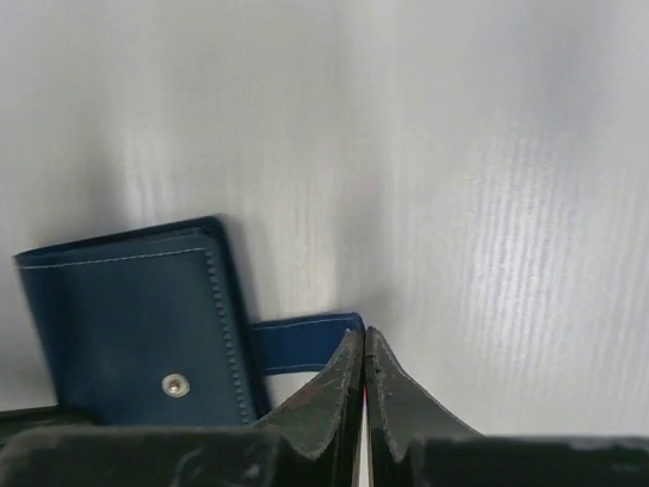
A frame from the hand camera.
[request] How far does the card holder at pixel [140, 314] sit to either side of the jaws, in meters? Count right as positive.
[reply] -0.078
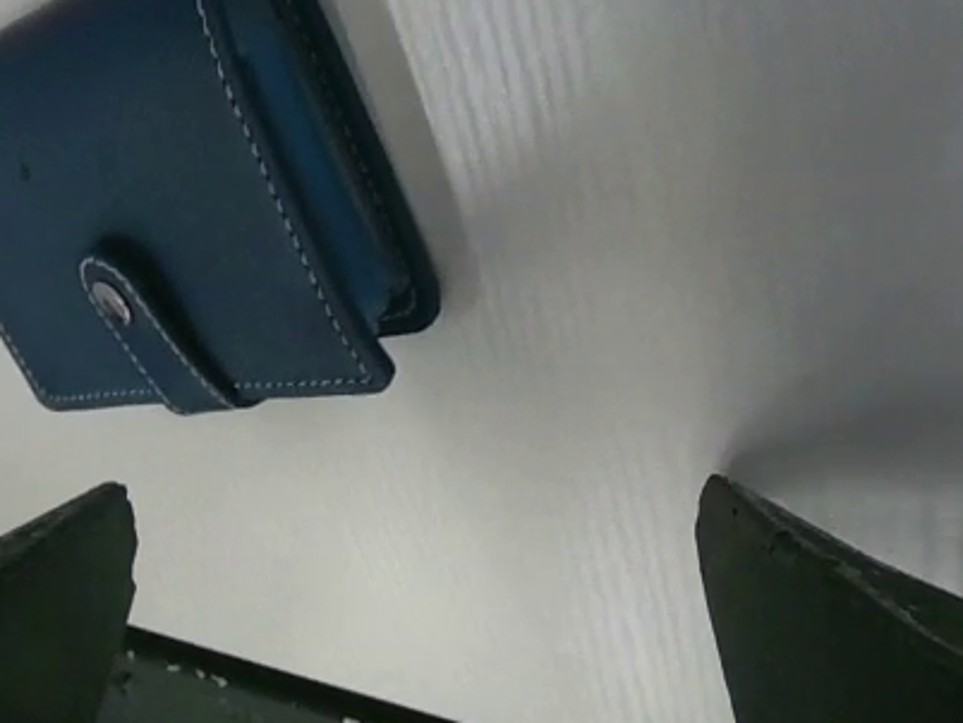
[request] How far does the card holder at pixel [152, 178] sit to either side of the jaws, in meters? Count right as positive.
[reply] -0.044
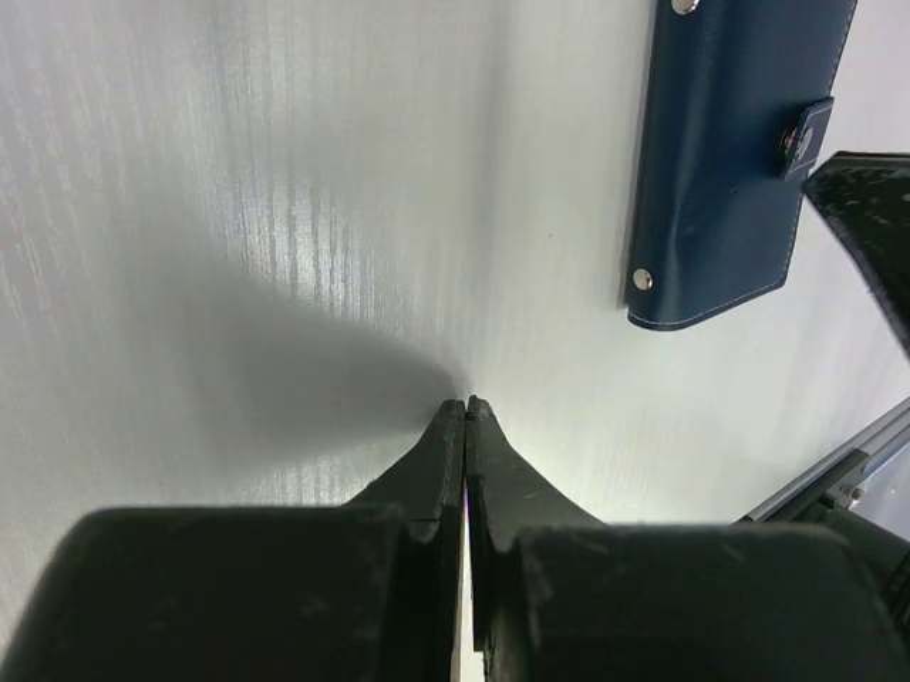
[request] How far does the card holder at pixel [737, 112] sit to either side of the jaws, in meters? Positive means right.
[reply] +0.073
